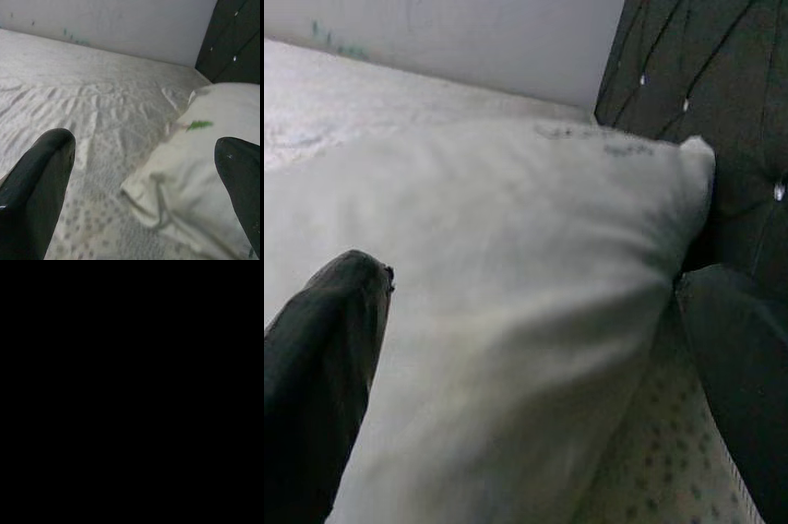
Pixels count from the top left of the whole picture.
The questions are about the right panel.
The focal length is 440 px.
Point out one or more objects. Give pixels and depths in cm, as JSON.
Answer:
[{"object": "pillow", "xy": [513, 285], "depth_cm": 20.7}]

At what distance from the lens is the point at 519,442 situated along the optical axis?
0.157m

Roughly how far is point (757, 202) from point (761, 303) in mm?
364

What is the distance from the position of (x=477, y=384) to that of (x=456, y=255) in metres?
0.070

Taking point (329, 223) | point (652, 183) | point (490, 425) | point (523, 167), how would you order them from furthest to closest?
point (652, 183)
point (523, 167)
point (329, 223)
point (490, 425)

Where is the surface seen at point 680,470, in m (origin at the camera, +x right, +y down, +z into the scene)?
(0.109, 0.147, 0.322)

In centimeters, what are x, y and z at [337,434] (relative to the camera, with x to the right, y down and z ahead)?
(-3.1, 2.8, 7.1)

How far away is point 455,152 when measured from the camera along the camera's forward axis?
30.4 cm

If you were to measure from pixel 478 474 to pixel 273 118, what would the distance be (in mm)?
781

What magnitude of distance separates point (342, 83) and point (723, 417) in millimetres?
1100

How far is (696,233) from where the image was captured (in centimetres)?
43.7

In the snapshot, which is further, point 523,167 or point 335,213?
point 523,167

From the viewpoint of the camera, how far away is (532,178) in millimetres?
294

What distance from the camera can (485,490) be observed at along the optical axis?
14.0cm

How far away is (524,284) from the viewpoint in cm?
21.0

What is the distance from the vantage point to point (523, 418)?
16.2 cm

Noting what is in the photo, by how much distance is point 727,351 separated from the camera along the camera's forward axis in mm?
84

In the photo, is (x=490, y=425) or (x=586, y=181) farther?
(x=586, y=181)
